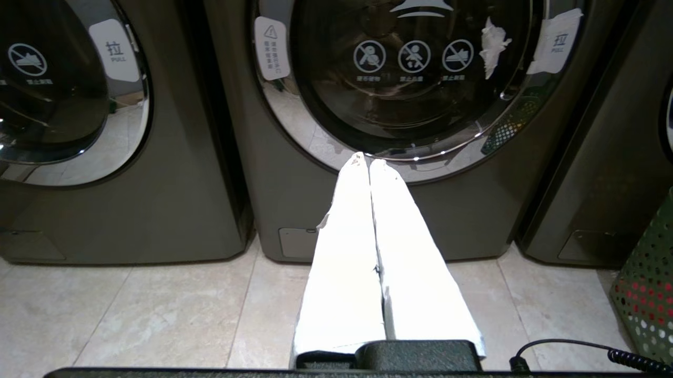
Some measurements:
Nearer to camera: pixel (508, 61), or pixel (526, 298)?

pixel (508, 61)

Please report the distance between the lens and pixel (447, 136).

0.671 m

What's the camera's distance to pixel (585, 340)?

0.755 m

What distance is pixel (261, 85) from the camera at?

0.591 m

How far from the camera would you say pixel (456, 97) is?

0.622 m

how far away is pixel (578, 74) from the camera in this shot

0.605 m

